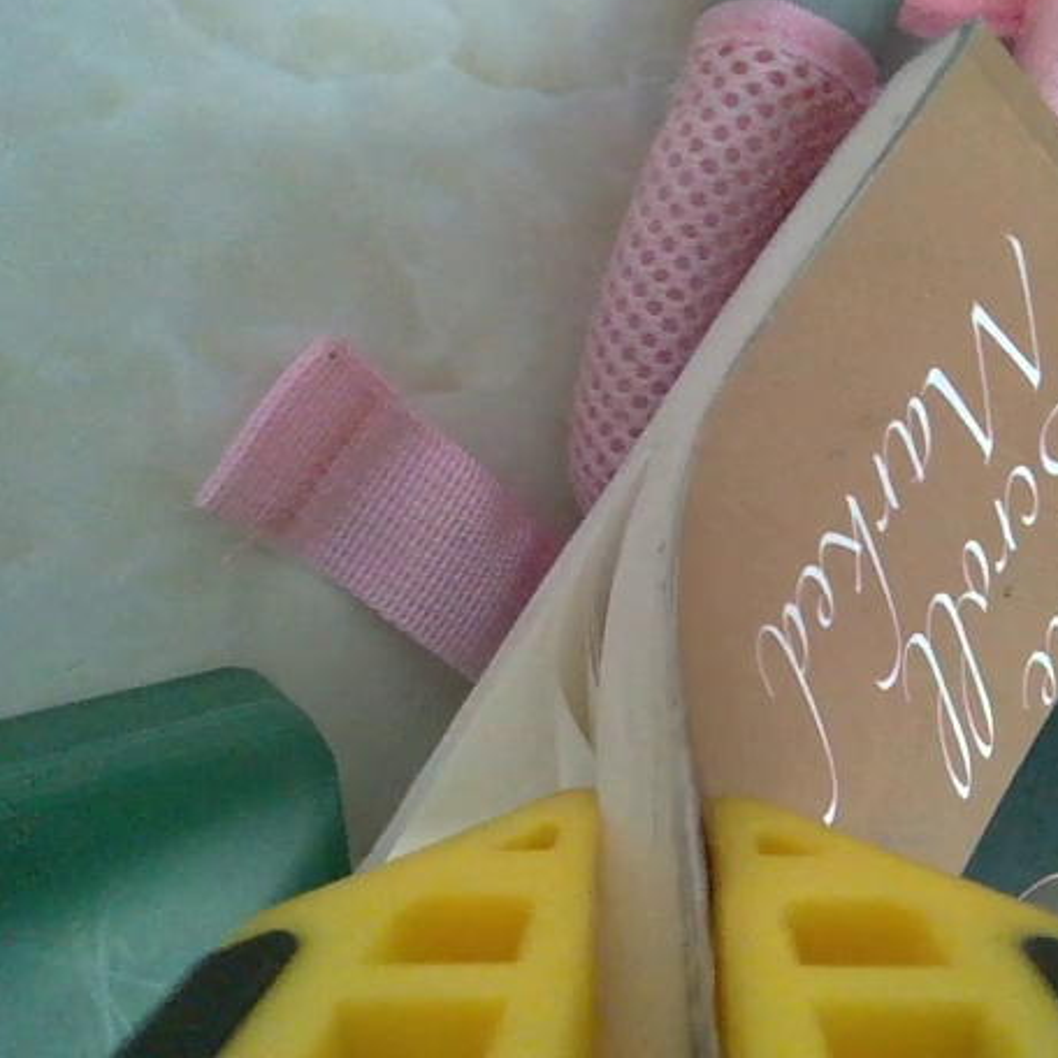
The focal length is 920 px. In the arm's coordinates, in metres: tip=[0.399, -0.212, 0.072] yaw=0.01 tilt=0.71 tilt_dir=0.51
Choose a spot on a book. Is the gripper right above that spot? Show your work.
Book: at (970, 548)
Spot straight below the gripper: (439, 694)
Offset right in the image: about 0.044 m
Offset up in the image: about 0.027 m
Image right, in the arm's axes = (cos(yaw), sin(yaw)) = (cos(0.01), sin(0.01)) = (1.000, 0.010)
Image up, in the arm's axes = (-sin(yaw), cos(yaw)) = (-0.010, 1.000)
Move = offset right * image right + offset up * image up = 0.044 * (1.000, 0.010) + 0.027 * (-0.010, 1.000) = (0.044, 0.027) m
Goal = tip + move = (0.399, -0.212) + (0.044, 0.027) = (0.443, -0.185) m
Distance to move = sqrt(0.044^2 + 0.027^2) = 0.052 m
Lined up (within 0.02 m)? 0.052 >= 0.02, so no
